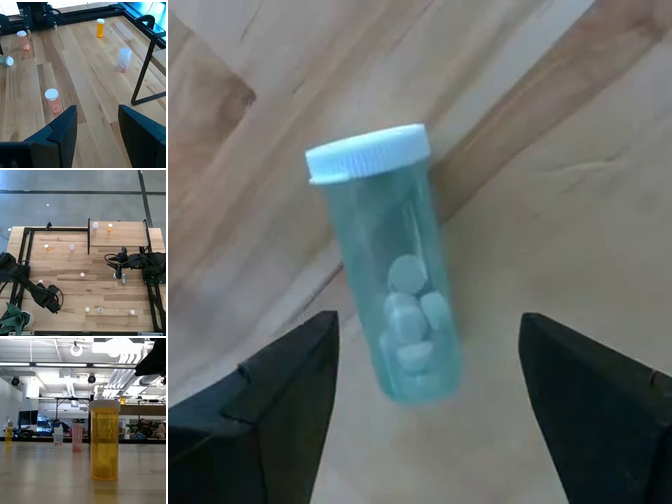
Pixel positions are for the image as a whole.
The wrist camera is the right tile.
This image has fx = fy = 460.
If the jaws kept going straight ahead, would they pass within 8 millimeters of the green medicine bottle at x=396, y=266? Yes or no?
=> No.
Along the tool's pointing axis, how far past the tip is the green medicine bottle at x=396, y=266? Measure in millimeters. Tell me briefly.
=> It's 7 millimeters.
